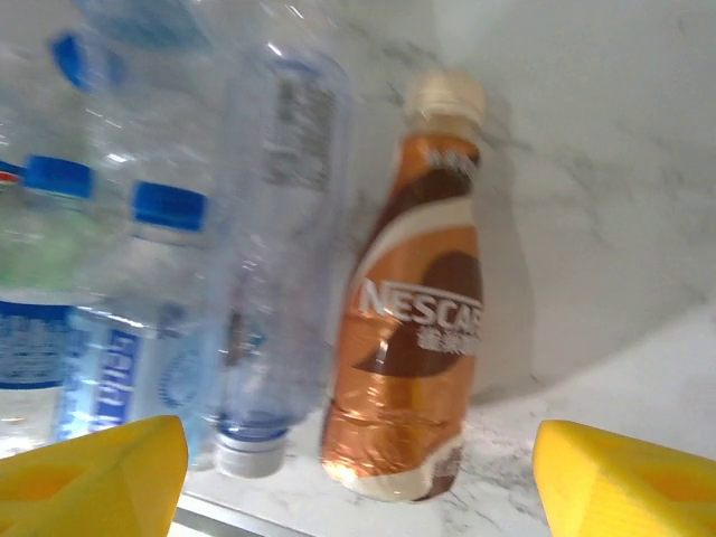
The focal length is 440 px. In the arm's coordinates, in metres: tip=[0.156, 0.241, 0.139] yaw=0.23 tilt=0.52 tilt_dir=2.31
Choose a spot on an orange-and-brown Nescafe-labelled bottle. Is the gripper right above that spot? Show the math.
Orange-and-brown Nescafe-labelled bottle: pixel (406, 357)
Going straight down, the gripper lands at: (409, 380)
Offset right in the picture ≈ 0.000 m
Offset up in the picture ≈ 0.008 m
Picture right, in the arm's axes = (cos(yaw), sin(yaw)) = (cos(0.23), sin(0.23)) = (0.974, 0.228)
Picture up, in the arm's axes = (-sin(yaw), cos(yaw)) = (-0.228, 0.974)
Move = offset right * picture right + offset up * picture up = 0.000 * (0.974, 0.228) + 0.008 * (-0.228, 0.974) = (-0.002, 0.008) m
Target = tip + move = (0.156, 0.241) + (-0.002, 0.008) = (0.154, 0.249) m
Length of the move = sqrt((-0.002)^2 + 0.008^2) = 0.008 m
Lined up (within 0.02 m)? 0.008 < 0.02, so yes
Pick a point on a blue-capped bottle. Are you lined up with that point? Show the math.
Blue-capped bottle: pixel (138, 363)
Going straight down, the gripper lands at: (409, 380)
Offset right in the picture ≈ -0.117 m
Offset up in the picture ≈ -0.001 m
Picture right, in the arm's axes = (cos(yaw), sin(yaw)) = (cos(0.23), sin(0.23)) = (0.974, 0.228)
Picture up, in the arm's axes = (-sin(yaw), cos(yaw)) = (-0.228, 0.974)
Move = offset right * picture right + offset up * picture up = -0.117 * (0.974, 0.228) + (-0.001) * (-0.228, 0.974) = (-0.114, -0.028) m
Target = tip + move = (0.156, 0.241) + (-0.114, -0.028) = (0.042, 0.213) m
Length of the move = sqrt((-0.114)^2 + (-0.028)^2) = 0.117 m
Lined up (within 0.02 m)? 0.117 >= 0.02, so no
